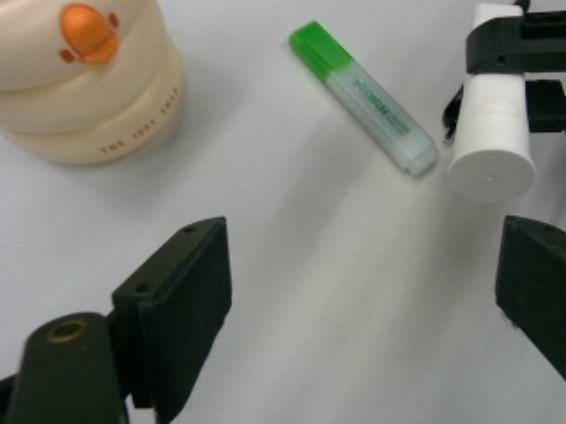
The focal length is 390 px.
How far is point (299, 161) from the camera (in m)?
0.231
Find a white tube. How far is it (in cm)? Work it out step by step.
Pixel: (492, 168)
Edges: (491, 75), (491, 200)
Size in pixels = 200 - 75 = 125 px
Real size ≈ 5.2 cm
Distance from the camera = focal length × real size / size in pixels = 390 × 5.2 / 125 = 16.2 cm
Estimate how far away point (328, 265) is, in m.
0.211
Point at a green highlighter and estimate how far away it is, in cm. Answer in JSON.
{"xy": [404, 138], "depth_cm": 22.5}
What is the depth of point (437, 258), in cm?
21.8
